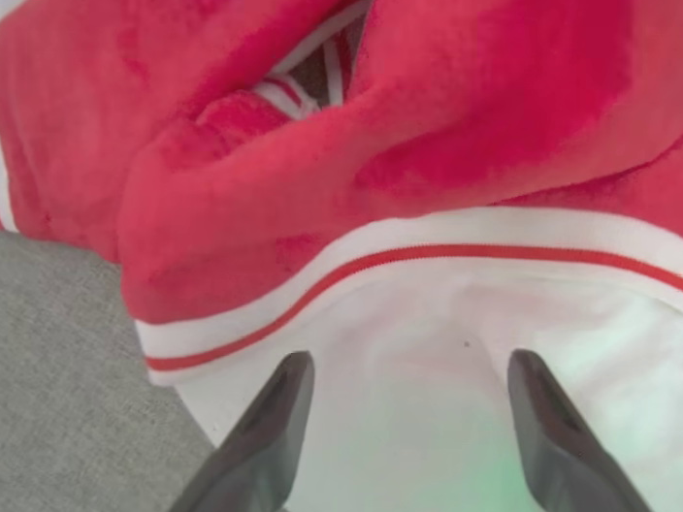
I want to know how far the point at x=144, y=394 is from the camera.
about 141 mm
I want to know how far the point at x=436, y=327 is from the camera.
about 116 mm
I want to know how far the point at x=87, y=201 is from the camera.
about 127 mm
I want to know how far the point at x=77, y=170 is from the camera.
about 125 mm
I want to know how far the point at x=436, y=265 is from the camera.
about 116 mm
